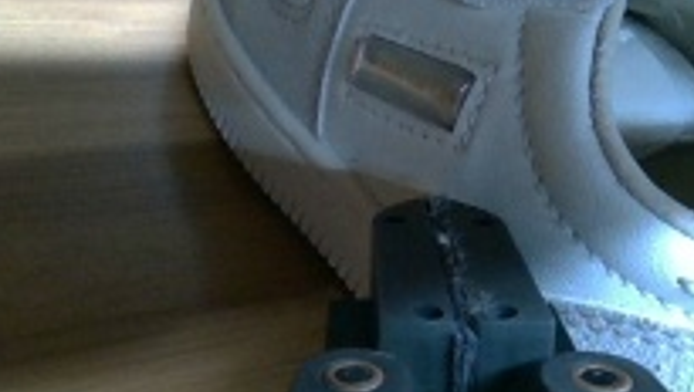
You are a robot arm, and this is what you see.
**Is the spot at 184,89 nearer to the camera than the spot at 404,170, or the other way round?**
The spot at 404,170

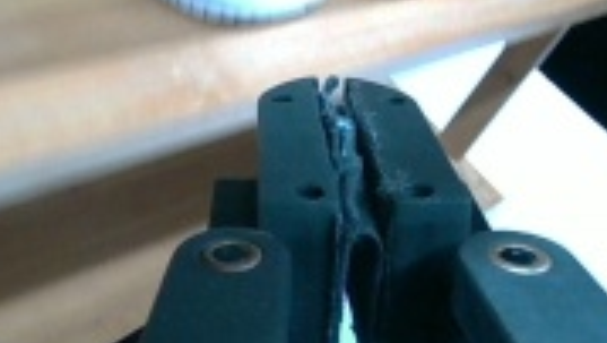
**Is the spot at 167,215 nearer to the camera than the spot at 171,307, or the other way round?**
The spot at 171,307

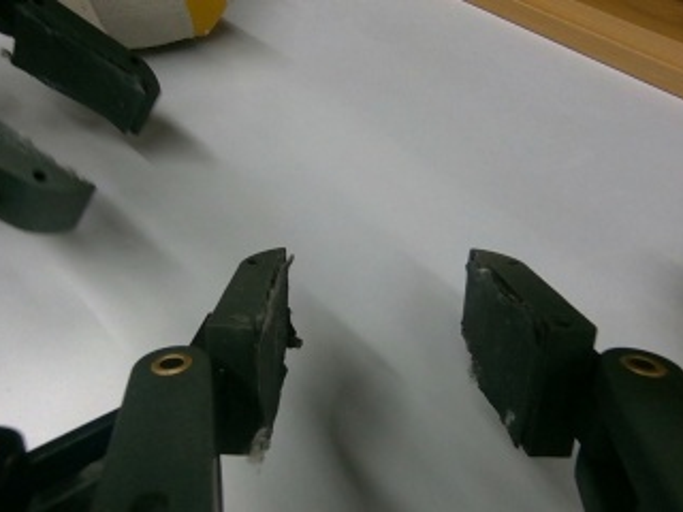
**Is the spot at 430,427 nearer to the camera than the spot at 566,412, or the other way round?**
The spot at 566,412

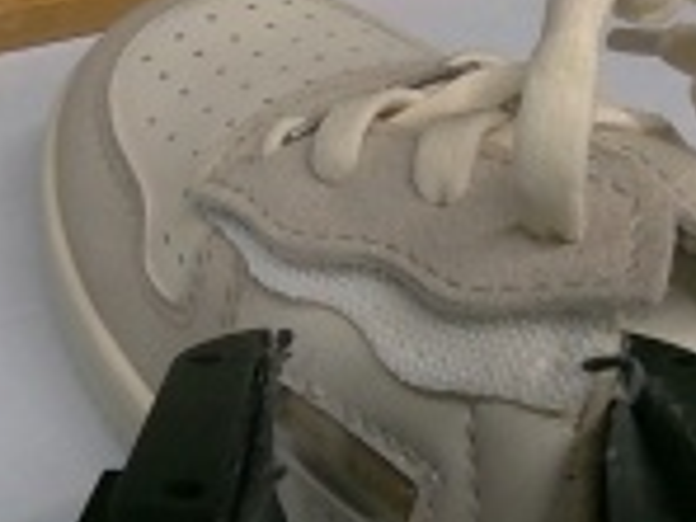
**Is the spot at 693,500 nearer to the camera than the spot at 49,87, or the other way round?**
The spot at 693,500

